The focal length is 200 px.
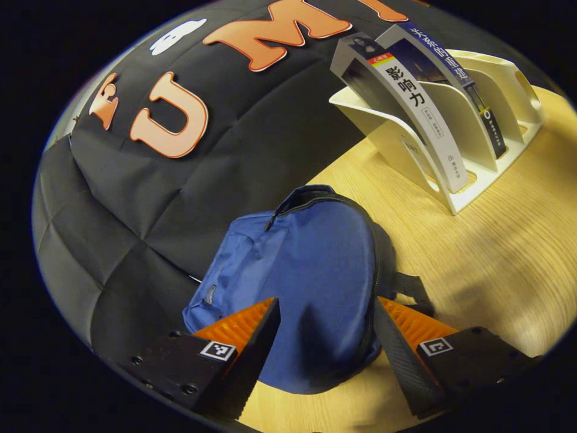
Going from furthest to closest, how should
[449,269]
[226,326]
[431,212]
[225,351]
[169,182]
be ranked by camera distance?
[169,182] > [431,212] > [449,269] > [226,326] > [225,351]

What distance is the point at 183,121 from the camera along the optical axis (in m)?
0.484

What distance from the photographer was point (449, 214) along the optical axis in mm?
176

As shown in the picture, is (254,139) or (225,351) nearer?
(225,351)

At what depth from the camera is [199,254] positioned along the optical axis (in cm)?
75.6

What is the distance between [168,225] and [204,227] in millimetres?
165

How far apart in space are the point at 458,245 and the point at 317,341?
7.27 inches

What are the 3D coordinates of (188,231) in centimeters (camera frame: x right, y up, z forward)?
(-42.4, -6.8, 73.0)

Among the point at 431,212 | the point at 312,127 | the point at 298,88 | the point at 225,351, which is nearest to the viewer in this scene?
the point at 225,351

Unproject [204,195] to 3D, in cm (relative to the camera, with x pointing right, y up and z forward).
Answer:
(-32.4, 9.1, 68.6)

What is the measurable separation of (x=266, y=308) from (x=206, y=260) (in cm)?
74.0

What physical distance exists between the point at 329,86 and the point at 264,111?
0.685 feet

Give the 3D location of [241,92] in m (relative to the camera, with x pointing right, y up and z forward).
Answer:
(-0.150, 0.403, 0.435)

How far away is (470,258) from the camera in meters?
0.125

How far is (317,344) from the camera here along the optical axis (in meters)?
0.126

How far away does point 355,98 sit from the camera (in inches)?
11.24

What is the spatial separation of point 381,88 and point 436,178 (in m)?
0.125

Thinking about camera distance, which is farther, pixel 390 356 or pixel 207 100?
pixel 207 100

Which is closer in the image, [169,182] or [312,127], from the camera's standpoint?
[312,127]

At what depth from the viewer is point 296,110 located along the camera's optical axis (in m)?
0.489

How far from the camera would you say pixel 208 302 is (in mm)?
312

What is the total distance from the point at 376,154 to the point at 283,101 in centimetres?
31.7

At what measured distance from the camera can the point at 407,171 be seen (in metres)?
0.241
